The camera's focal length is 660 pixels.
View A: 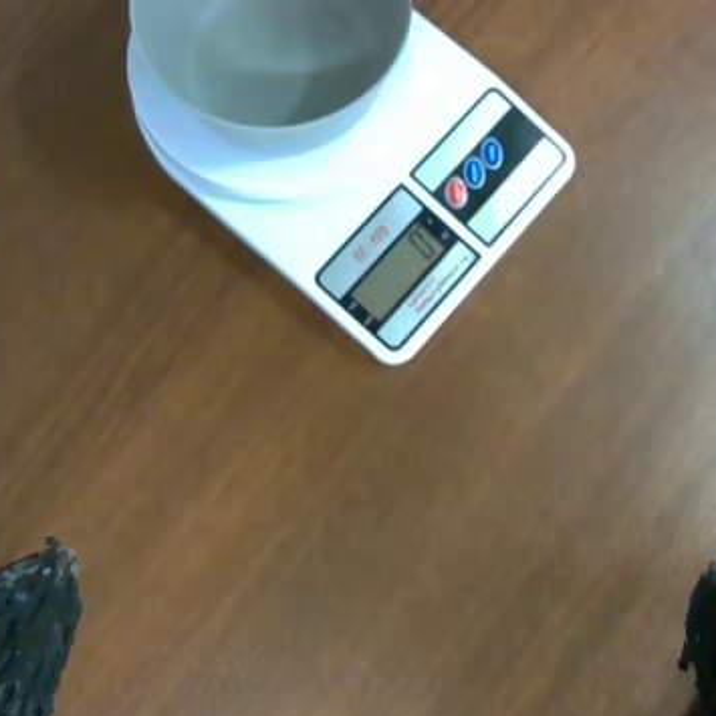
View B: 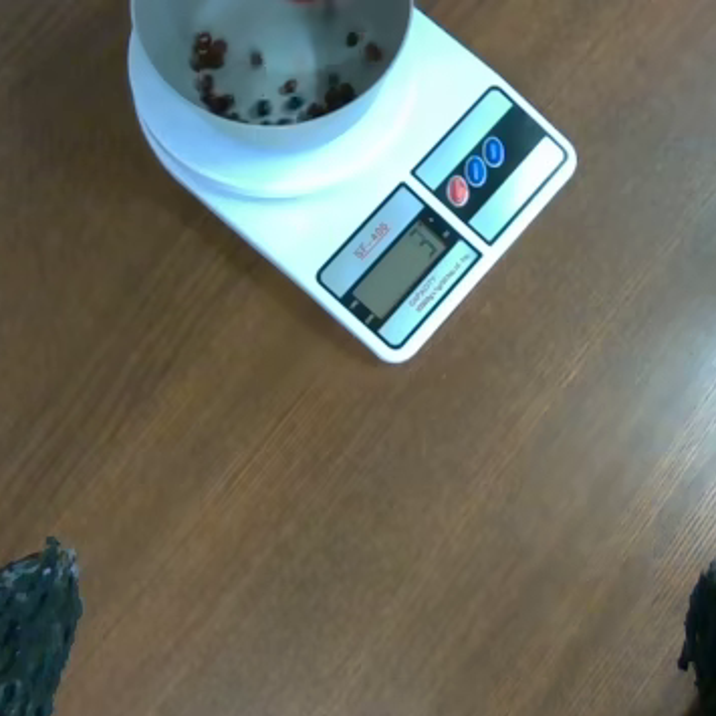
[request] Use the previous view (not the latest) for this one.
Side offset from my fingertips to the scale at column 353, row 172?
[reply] I'd say 2.0 cm to the left.
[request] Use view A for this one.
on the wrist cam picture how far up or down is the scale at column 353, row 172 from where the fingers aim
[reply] Approximately 1.5 cm up.
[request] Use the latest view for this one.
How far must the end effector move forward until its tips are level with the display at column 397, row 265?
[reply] Around 24.7 cm to go.
